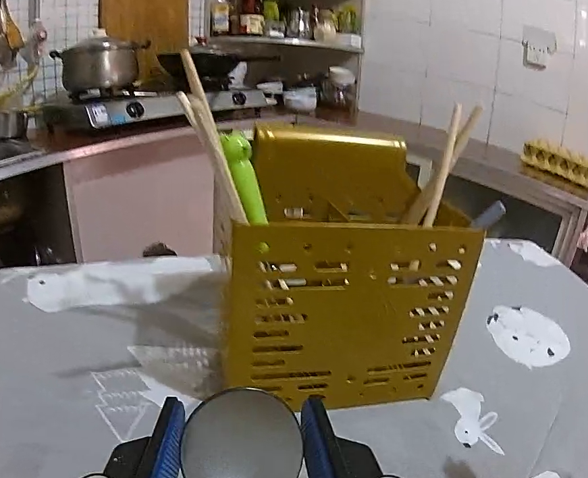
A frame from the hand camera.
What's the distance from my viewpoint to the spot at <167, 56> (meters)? About 1.331 m
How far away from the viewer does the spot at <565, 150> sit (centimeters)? About 129.0 cm
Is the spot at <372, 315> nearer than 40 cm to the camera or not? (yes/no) Yes
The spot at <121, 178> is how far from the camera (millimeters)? About 1077 mm
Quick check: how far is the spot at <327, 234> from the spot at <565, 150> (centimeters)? About 151.3 cm
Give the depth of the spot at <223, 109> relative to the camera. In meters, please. About 1.357 m
